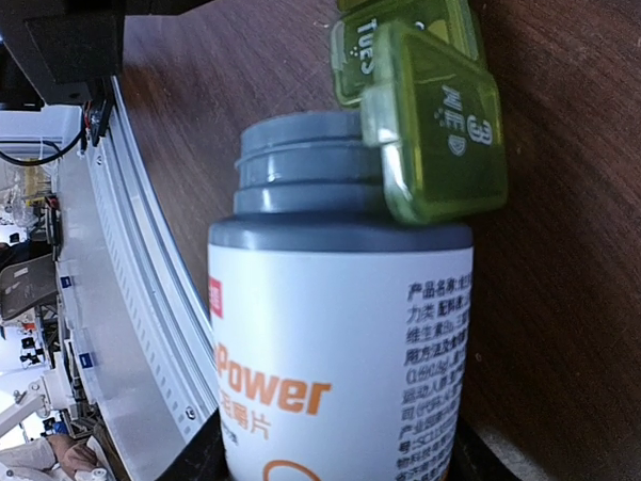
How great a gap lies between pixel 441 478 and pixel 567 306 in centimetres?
5.4

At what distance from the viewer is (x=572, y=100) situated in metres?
0.072

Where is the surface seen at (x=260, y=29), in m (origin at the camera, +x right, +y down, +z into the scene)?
(-0.029, -0.100, 0.150)

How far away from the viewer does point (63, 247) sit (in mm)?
626

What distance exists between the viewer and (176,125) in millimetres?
211

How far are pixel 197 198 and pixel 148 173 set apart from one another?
8.3 centimetres

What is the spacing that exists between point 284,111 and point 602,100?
0.381 feet

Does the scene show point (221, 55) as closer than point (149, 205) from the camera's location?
Yes

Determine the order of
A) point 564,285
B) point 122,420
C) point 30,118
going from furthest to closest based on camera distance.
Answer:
1. point 30,118
2. point 122,420
3. point 564,285

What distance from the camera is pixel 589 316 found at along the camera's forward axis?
74 millimetres

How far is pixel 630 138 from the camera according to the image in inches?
2.49

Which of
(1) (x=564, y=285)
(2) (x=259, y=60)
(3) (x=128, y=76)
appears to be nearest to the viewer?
(1) (x=564, y=285)

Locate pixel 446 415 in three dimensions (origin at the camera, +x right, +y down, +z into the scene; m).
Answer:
(0.023, 0.033, 0.060)

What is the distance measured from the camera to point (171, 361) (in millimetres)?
242

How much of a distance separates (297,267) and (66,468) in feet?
3.441

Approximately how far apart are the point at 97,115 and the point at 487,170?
39.6 centimetres

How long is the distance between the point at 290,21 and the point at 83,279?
0.504 meters

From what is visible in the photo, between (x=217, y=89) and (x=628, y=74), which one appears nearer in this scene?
(x=628, y=74)

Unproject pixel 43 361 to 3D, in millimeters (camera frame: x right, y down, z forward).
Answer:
(-2776, 1210, 2749)

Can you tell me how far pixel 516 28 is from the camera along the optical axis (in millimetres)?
79

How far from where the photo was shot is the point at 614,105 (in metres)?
0.065

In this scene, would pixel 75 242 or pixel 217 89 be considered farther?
pixel 75 242

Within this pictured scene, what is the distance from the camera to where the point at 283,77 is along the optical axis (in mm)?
142
